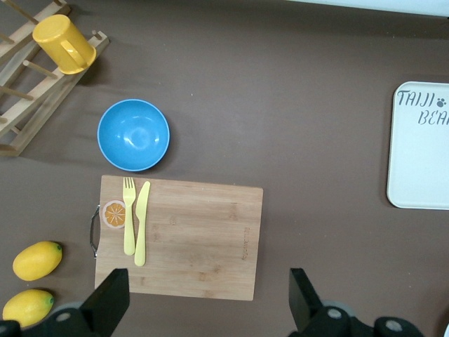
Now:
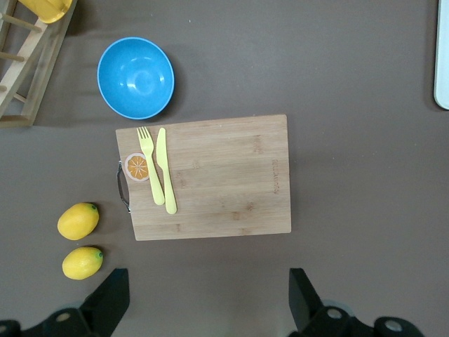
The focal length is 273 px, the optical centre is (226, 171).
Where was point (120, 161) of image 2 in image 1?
[98, 206]
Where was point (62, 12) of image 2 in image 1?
[82, 68]
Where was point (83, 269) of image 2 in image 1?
[28, 315]
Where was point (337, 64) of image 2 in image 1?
[311, 154]
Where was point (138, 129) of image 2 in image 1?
[124, 178]
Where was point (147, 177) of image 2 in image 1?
[122, 226]
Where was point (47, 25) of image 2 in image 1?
[63, 75]
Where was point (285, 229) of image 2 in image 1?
[247, 297]
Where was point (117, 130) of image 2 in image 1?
[103, 176]
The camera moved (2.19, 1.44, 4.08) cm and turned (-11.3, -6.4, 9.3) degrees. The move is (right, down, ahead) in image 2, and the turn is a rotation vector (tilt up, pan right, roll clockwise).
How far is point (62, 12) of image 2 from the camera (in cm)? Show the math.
Match in image 1: (82, 68)
Lens distortion: small
With the camera's turn undone = (82, 68) rotated by (11.3, 6.4, -9.3) degrees = (89, 33)
Parallax in x = 89 − 62 = 27 px
Pixels from centre = 89 − 226 = -137 px
Depth = (focal length × move right − pixels from centre × move ahead) / parallax = (273 × 2.19 − (-137) × 4.08) / 27 = (597.87 − (-558.96)) / 27 = 1156.83 / 27 = 42.8 cm
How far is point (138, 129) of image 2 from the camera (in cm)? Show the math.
Match in image 1: (124, 178)
Lens distortion: small
With the camera's turn undone = (124, 178) rotated by (11.3, 6.4, -9.3) degrees = (155, 138)
Parallax in x = 155 − 138 = 17 px
Pixels from centre = 155 − 226 = -71 px
Depth = (focal length × move right − pixels from centre × move ahead) / parallax = (273 × 2.19 − (-71) × 4.08) / 17 = (597.87 − (-289.68)) / 17 = 887.55 / 17 = 52.2 cm
